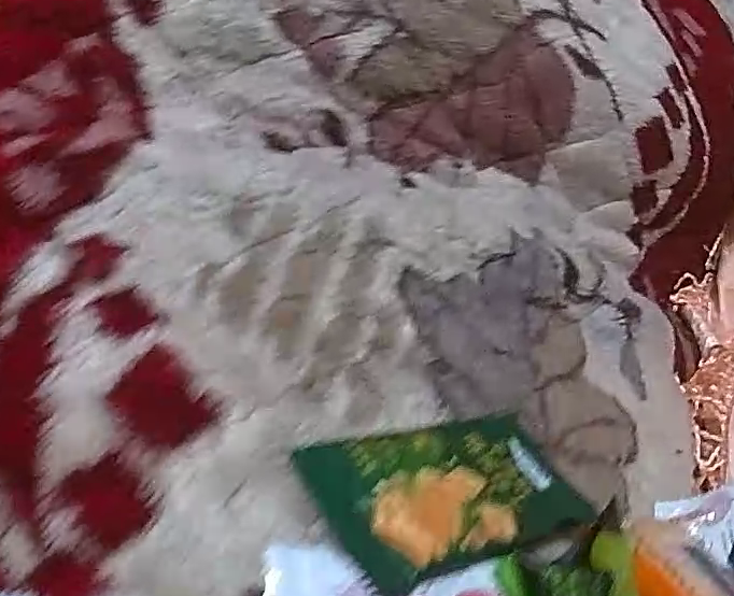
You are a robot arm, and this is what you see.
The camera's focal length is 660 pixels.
How far from the camera would you say the spot at pixel (465, 311) is? Report lengths in inches. Tell me briefly.
=> About 10.1 inches from the camera.
How far from the camera would you say the spot at pixel (425, 252) is? Report lengths in inches. Tell me briefly.
=> About 10.2 inches from the camera.
How far from the camera would you say the spot at pixel (310, 252) is? Report lengths in inches. Tell me briefly.
=> About 9.2 inches from the camera.
How far from the camera would you say the spot at pixel (426, 162) is? Report lengths in inches. Tell me briefly.
=> About 12.7 inches from the camera.
